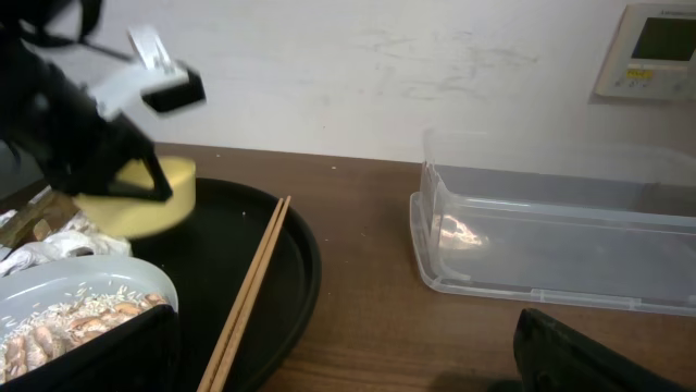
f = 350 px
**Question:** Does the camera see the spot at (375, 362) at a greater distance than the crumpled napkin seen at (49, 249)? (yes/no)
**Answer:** no

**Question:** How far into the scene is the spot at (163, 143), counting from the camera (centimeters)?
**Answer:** 65 cm

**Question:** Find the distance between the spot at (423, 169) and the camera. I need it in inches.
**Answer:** 15 in

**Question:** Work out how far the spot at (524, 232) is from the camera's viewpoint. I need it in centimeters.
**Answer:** 30 cm

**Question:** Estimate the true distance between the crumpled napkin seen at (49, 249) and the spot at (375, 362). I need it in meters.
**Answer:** 0.32 m

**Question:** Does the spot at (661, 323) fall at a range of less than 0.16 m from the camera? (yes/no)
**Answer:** no

